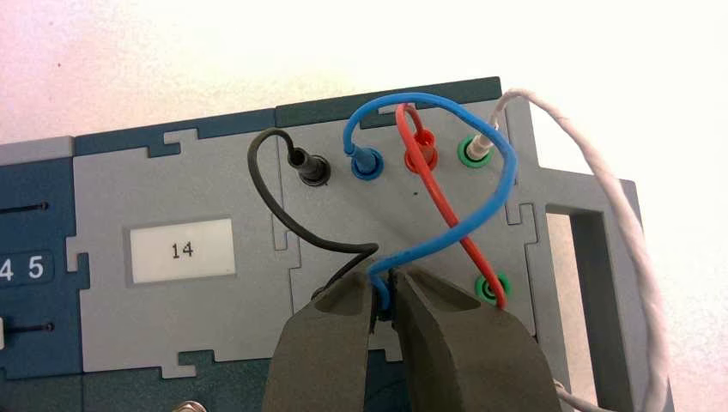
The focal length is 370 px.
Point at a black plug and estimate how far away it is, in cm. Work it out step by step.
Position in the image: (312, 166)
Opposite edges: (288, 159), (329, 177)
Span in the image = √((329 - 288)² + (177 - 159)²) = 45 px
Actual span ≈ 1.8 cm
Distance from the camera = focal length · actual span / span in the image = 370 · 1.8 / 45 = 14.8 cm
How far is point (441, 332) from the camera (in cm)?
7.9
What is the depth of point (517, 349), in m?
0.073
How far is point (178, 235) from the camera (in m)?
0.152
